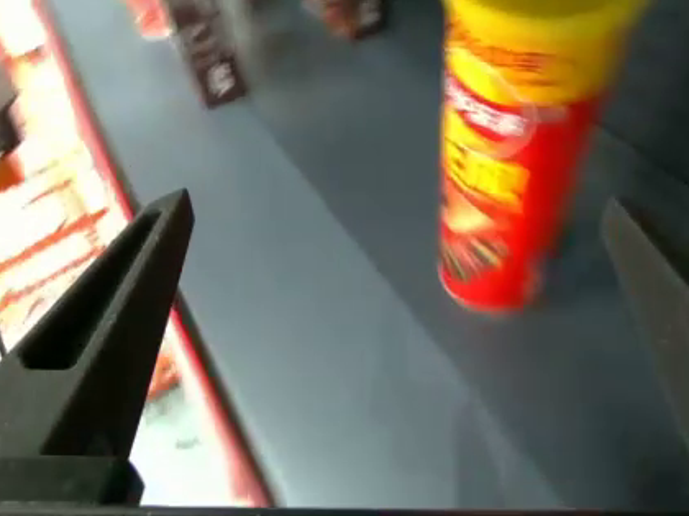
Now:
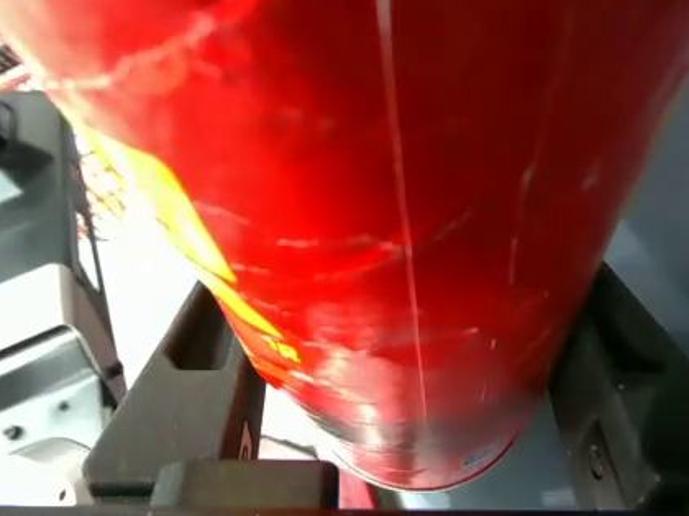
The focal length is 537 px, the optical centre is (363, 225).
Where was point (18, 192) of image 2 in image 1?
out of view
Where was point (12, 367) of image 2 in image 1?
out of view
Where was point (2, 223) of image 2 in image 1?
out of view
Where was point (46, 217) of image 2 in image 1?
out of view
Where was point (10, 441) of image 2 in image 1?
out of view
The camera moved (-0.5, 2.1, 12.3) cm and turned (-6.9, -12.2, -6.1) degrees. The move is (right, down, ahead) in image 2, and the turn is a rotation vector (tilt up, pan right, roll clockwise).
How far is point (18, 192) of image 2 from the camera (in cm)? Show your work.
In image 1: out of view, so can't triangulate
Depth by eye ≈ 41.4 cm
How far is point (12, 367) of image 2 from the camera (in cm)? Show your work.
In image 1: out of view, so can't triangulate
Depth by eye ≈ 34.1 cm
